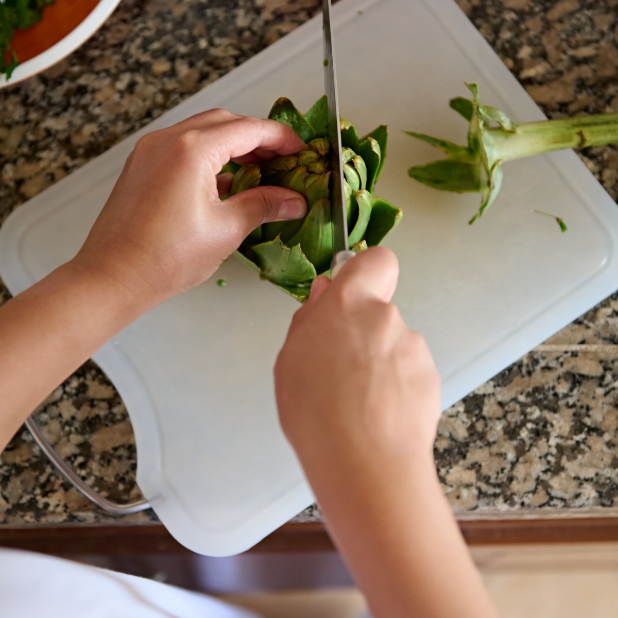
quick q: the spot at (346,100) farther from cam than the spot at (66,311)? yes
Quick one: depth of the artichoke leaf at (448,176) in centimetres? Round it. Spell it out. fifty-six centimetres
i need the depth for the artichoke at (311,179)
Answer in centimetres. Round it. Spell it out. forty-nine centimetres
